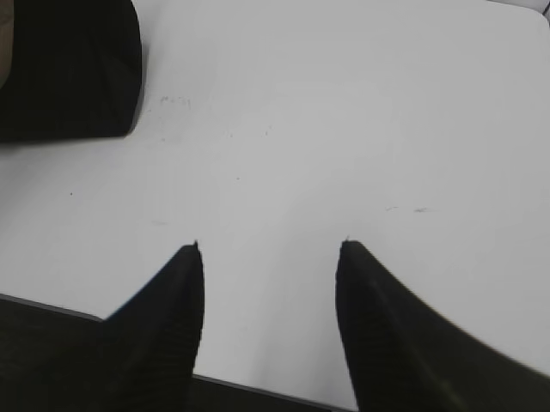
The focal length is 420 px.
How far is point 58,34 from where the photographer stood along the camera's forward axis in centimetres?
34.6

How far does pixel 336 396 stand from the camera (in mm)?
301

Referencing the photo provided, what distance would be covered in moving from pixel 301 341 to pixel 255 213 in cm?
11.7

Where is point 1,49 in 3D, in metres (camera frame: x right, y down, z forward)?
(-0.211, -0.108, 0.324)

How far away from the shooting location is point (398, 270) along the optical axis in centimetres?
35.3

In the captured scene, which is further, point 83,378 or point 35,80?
point 35,80

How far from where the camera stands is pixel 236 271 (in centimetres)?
34.8

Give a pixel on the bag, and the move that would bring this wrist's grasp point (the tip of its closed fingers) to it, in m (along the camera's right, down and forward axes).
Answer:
[68,68], offset (-0.178, -0.131, 0.244)

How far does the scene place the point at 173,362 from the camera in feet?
0.279

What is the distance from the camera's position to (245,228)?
0.370m

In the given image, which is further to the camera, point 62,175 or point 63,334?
point 62,175

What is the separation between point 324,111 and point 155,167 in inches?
7.20

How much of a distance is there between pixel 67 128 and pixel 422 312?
0.404m

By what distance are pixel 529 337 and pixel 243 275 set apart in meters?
0.227

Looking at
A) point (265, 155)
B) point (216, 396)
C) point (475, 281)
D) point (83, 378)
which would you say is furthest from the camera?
point (265, 155)

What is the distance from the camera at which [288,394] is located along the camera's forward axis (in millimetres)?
301

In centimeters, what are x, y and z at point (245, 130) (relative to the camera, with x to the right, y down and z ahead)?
(-3.2, -6.1, 42.9)

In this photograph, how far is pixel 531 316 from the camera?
1.100ft
